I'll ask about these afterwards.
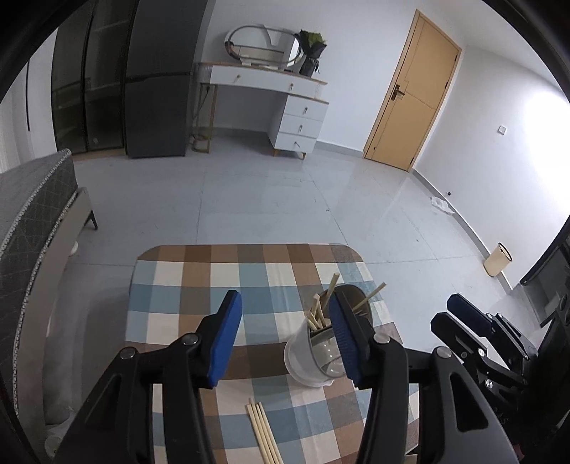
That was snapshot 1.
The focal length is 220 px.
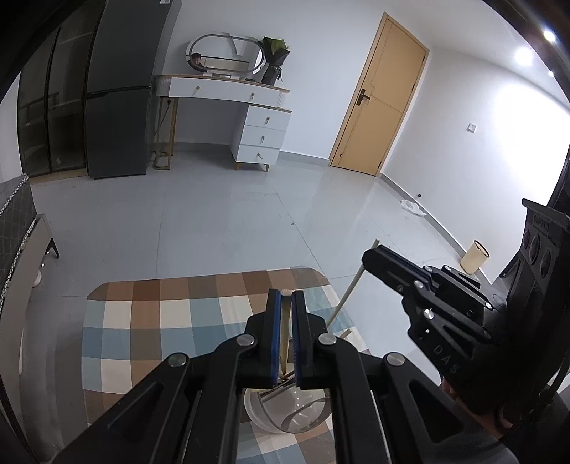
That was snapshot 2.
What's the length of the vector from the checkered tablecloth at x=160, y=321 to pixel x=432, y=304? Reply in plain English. approx 42 centimeters
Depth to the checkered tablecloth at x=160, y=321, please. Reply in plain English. Roughly 35 centimeters from the viewpoint.
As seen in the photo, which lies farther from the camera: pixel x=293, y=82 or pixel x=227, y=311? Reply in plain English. Pixel x=293, y=82 lies farther out.
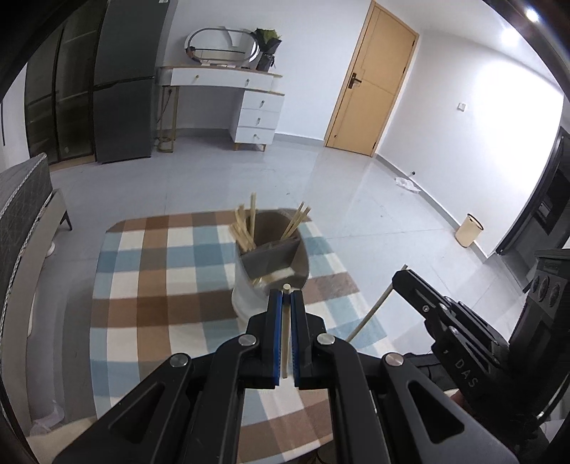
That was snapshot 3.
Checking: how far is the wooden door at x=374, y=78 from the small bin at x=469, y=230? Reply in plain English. Around 208 centimeters.
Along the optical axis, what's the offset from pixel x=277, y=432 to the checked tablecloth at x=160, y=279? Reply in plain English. 14 centimeters, approximately.
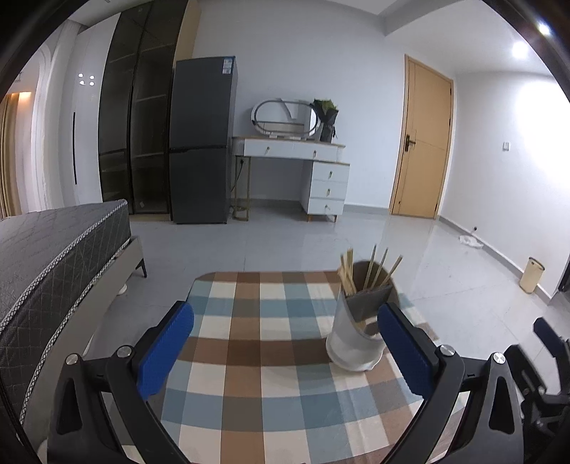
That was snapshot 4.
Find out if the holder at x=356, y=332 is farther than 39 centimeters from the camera no
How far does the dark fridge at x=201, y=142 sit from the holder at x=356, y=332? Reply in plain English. Estimated: 165 centimeters.
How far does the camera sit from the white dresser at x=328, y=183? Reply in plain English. Its depth is about 183 centimeters.
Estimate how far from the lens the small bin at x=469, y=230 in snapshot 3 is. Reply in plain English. That's 160 centimeters.
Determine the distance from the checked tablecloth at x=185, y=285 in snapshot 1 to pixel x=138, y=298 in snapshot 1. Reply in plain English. Somewhere around 11 centimeters.
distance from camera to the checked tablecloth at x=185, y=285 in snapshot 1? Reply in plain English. Close to 42 centimeters.
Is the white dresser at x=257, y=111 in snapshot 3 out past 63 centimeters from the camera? yes
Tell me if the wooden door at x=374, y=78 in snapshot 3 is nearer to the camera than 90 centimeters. no
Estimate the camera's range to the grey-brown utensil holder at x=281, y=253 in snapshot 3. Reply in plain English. Approximately 35 centimeters.
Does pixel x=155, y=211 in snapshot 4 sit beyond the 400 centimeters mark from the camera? no
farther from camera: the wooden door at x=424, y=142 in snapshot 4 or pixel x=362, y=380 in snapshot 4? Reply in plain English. Looks like the wooden door at x=424, y=142 in snapshot 4.
